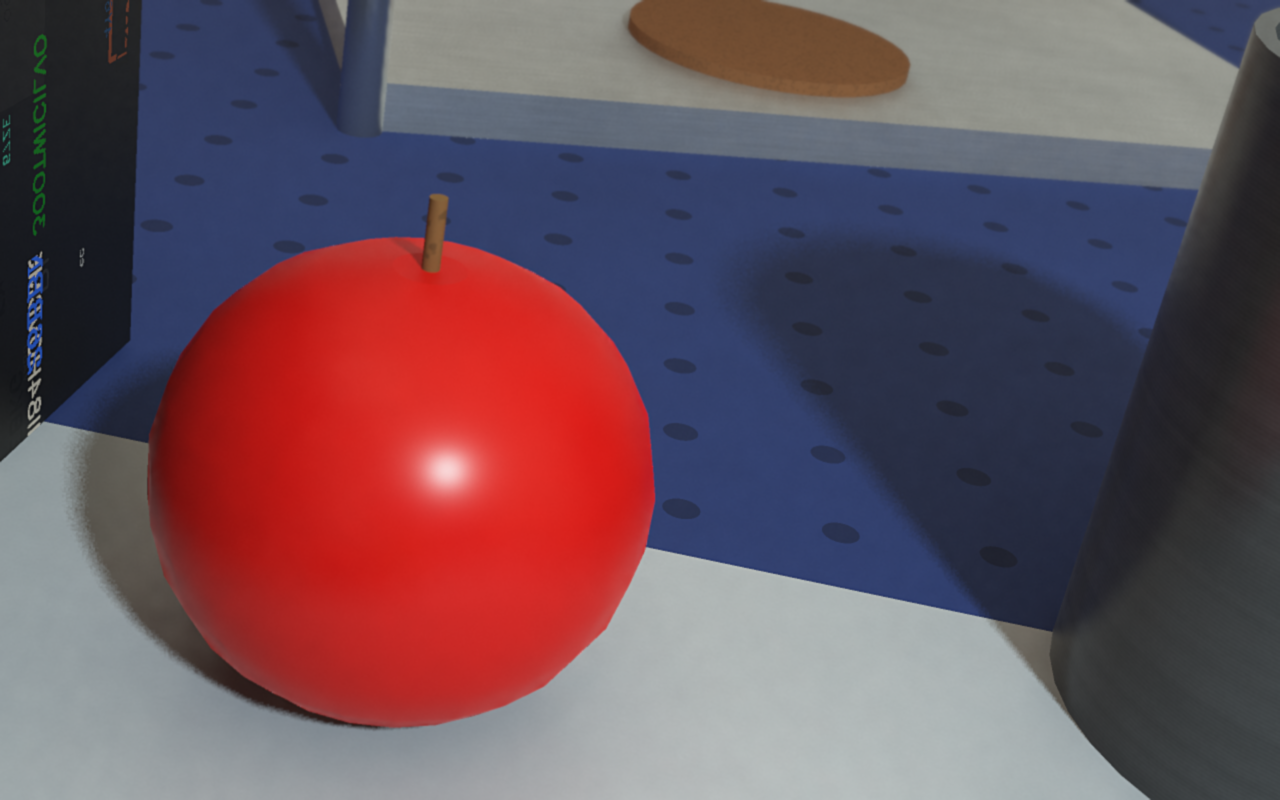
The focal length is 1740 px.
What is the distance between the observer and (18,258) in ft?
0.921

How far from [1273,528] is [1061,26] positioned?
1.461ft

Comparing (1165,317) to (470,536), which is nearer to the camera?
(470,536)

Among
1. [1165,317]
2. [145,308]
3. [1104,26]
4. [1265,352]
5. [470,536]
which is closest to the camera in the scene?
[470,536]

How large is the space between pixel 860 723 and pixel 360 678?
3.33 inches

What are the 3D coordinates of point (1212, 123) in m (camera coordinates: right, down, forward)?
(0.185, -0.089, 0.562)

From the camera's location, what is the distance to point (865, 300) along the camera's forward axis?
0.418m

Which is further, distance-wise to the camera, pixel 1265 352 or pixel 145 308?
pixel 145 308

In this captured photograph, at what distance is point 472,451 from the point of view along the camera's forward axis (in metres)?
0.214

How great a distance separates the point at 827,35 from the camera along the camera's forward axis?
0.565m

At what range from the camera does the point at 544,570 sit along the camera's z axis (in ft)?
0.723

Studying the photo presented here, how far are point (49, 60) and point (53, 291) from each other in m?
0.041

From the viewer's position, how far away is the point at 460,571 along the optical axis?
0.215 m

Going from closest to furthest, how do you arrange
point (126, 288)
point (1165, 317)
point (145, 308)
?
1. point (1165, 317)
2. point (126, 288)
3. point (145, 308)

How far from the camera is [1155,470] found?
25.8 centimetres

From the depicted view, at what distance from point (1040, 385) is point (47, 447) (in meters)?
0.213

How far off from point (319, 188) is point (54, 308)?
132 millimetres

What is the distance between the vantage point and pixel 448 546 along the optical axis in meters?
0.213

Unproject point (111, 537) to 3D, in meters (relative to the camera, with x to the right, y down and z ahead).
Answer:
(-0.085, 0.022, 0.278)

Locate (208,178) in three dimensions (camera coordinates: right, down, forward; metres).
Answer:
(-0.104, -0.053, 0.418)

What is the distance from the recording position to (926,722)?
271 mm

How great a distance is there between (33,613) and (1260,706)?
17.8cm
